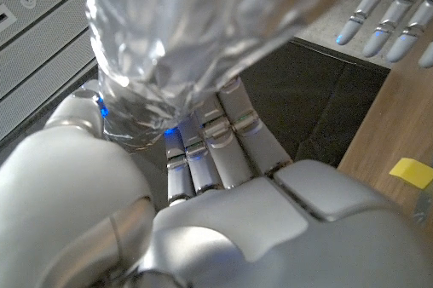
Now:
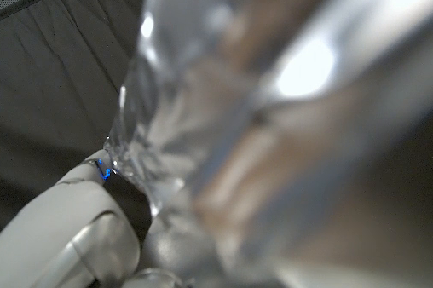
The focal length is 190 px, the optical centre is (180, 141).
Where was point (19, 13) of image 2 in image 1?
[17, 139]
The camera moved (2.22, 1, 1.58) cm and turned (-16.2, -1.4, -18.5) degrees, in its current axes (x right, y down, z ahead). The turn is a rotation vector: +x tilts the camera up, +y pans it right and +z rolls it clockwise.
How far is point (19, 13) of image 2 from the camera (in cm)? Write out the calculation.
Match in image 1: (17, 139)
Lens distortion: small, but non-square pixels can throw off triangulation
Depth by eye ≈ 58.3 cm
